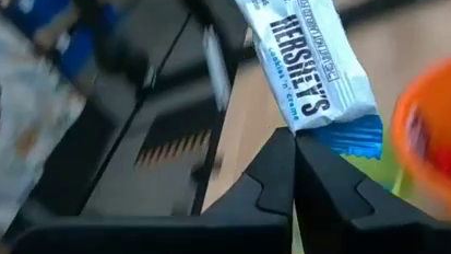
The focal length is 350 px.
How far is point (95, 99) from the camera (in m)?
2.602
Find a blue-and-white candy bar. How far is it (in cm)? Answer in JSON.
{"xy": [287, 25], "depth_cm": 11.0}
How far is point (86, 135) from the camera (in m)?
2.394
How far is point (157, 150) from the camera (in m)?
2.202
